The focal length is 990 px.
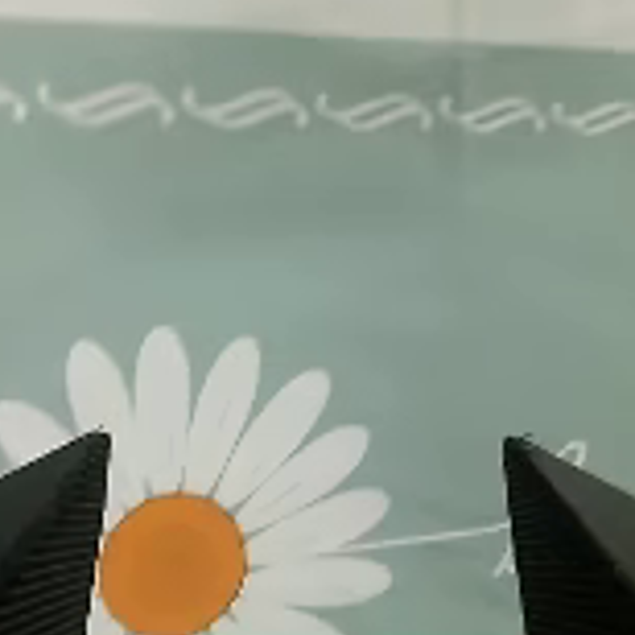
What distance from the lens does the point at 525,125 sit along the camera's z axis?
0.910 feet

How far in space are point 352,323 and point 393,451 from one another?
38 millimetres

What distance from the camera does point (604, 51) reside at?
28.3 cm

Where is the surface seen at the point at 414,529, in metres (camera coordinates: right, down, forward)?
(0.027, 0.059, 0.276)

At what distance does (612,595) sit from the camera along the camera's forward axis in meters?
0.086

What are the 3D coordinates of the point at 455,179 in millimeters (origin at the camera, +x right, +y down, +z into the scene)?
(38, -38, 272)

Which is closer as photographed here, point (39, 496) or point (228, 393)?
point (39, 496)

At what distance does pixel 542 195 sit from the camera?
28.1 centimetres

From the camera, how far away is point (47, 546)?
0.097 m

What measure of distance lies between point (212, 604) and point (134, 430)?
0.051 meters

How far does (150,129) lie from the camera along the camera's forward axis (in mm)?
244

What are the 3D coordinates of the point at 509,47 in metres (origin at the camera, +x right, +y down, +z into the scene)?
(0.053, -0.075, 0.273)

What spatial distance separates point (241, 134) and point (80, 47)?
0.044m

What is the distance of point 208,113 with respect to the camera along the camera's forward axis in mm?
248

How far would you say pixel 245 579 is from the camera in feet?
0.856

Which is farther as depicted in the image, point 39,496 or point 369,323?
point 369,323

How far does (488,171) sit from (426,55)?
0.036 meters

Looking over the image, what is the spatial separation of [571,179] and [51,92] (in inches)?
5.69

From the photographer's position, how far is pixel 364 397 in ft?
0.880
